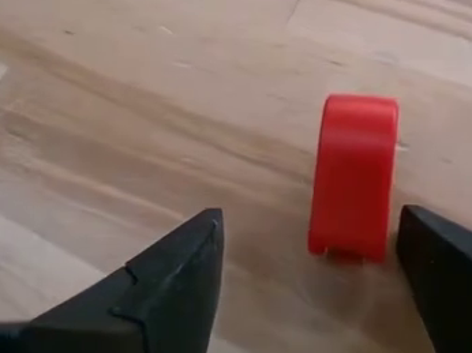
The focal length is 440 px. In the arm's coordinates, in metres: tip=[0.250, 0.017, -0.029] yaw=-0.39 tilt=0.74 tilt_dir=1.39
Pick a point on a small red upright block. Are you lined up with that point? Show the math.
Small red upright block: pixel (355, 177)
Going straight down, the gripper lands at: (320, 224)
Offset right in the image: about 0.008 m
Offset up in the image: about 0.006 m
Image right, in the arm's axes = (cos(yaw), sin(yaw)) = (cos(-0.39), sin(-0.39)) = (0.925, -0.380)
Image up, in the arm's axes = (-sin(yaw), cos(yaw)) = (0.380, 0.925)
Move = offset right * image right + offset up * image up = 0.008 * (0.925, -0.380) + 0.006 * (0.380, 0.925) = (0.010, 0.003) m
Goal = tip + move = (0.250, 0.017) + (0.010, 0.003) = (0.260, 0.020) m
Length of the move = sqrt(0.010^2 + 0.003^2) = 0.010 m
Lined up (within 0.02 m)? 0.010 < 0.02, so yes
